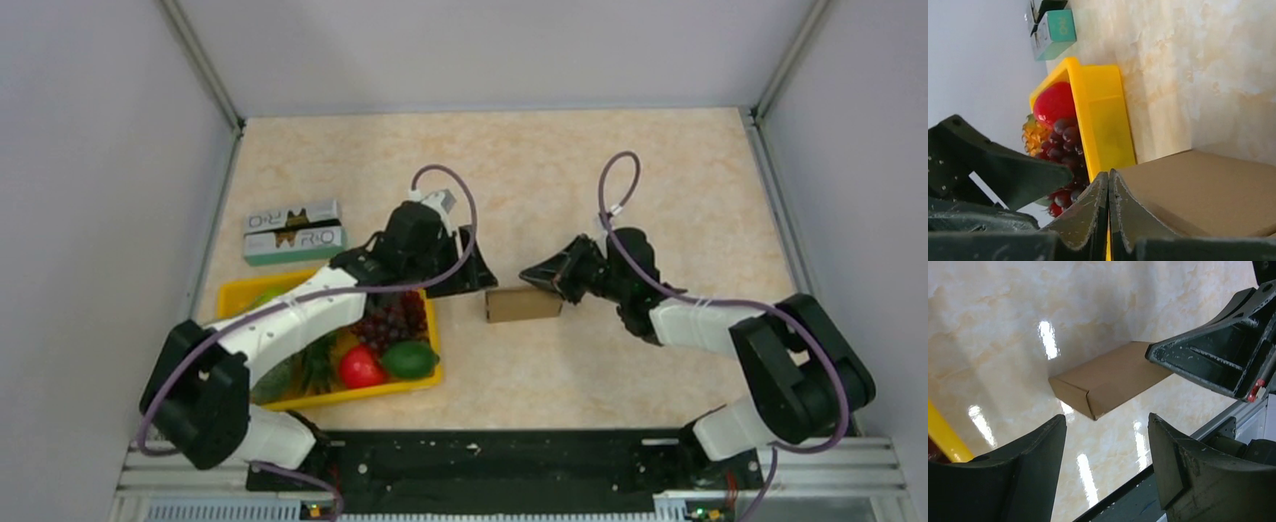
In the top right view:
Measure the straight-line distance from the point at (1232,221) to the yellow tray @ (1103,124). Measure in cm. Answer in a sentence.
The vector from the point at (1232,221) to the yellow tray @ (1103,124) has a length of 21.9 cm.

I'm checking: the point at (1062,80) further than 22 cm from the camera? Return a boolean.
True

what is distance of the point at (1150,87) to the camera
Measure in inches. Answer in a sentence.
The point at (1150,87) appears at a camera distance of 11.2 in.

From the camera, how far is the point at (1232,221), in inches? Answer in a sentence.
The z-distance from the camera to the point at (1232,221) is 4.5 in.

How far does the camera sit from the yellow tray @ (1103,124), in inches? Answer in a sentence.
Seen from the camera, the yellow tray @ (1103,124) lies at a depth of 12.7 in.

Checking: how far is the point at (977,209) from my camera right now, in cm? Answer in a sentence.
The point at (977,209) appears at a camera distance of 18.4 cm.

